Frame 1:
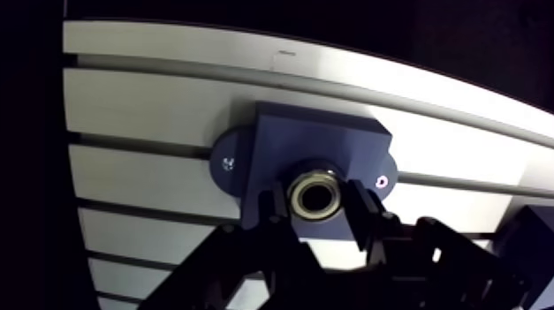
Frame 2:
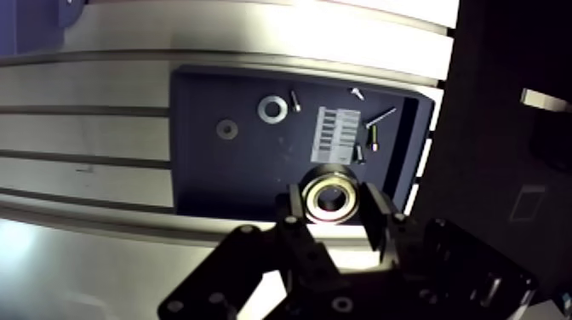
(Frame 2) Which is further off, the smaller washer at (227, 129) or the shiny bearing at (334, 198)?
the smaller washer

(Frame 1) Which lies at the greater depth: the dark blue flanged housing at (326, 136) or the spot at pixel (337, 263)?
the spot at pixel (337, 263)

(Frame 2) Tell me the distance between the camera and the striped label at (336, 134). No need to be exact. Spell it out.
twenty-eight centimetres

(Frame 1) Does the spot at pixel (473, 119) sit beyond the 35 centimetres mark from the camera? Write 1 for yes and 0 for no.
0

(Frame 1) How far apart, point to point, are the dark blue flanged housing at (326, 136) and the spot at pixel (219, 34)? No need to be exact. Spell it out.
eight centimetres

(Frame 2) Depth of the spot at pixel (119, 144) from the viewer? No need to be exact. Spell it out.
twenty-eight centimetres

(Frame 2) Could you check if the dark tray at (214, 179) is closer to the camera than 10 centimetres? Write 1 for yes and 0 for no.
0

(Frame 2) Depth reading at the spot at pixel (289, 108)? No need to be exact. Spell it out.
twenty-six centimetres

